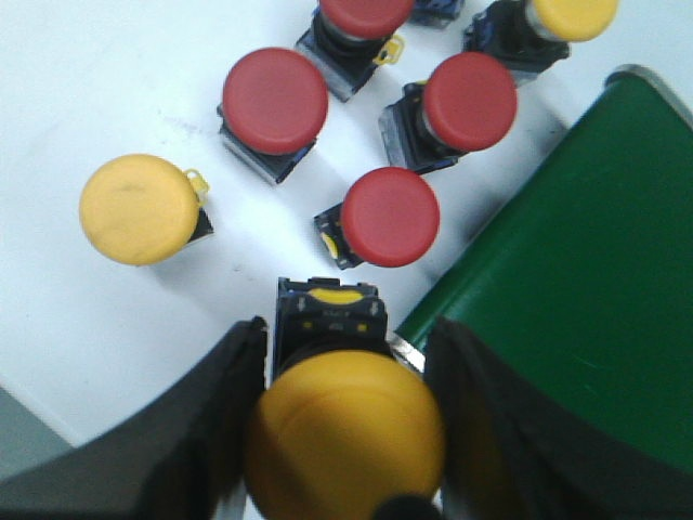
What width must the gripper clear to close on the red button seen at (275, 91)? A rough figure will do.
The red button seen at (275, 91): about 4cm.

